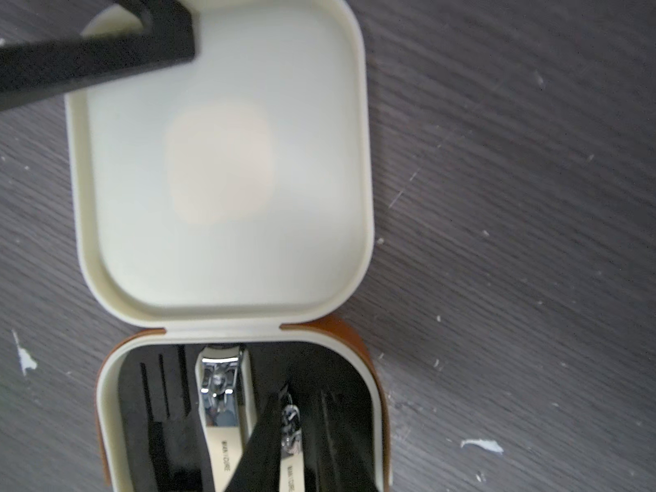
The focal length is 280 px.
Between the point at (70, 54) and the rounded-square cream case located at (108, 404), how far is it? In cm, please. 10.4cm
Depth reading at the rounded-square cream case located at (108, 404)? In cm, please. 9.4cm
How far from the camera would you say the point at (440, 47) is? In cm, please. 9.4cm
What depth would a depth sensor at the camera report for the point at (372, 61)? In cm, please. 9.4cm
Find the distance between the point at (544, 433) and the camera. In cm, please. 11.1cm
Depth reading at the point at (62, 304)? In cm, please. 11.0cm
